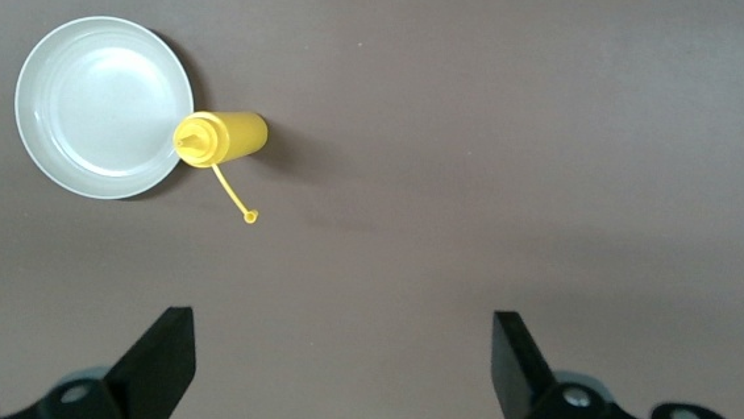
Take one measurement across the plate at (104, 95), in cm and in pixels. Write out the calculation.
Real size ~ 19.8 cm
Edges: (76, 193), (127, 21)
Size in the image = sqrt((127 - 76)**2 + (193 - 21)**2) = 179 px
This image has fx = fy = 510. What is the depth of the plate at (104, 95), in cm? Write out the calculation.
Distance from the camera = focal length * real size / size in the image = 510 * 19.8 / 179 = 56.4 cm
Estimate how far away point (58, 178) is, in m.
0.560
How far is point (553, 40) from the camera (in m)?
0.551
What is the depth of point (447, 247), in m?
0.570
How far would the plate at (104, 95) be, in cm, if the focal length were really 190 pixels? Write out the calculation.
Distance from the camera = focal length * real size / size in the image = 190 * 19.8 / 179 = 21.0 cm
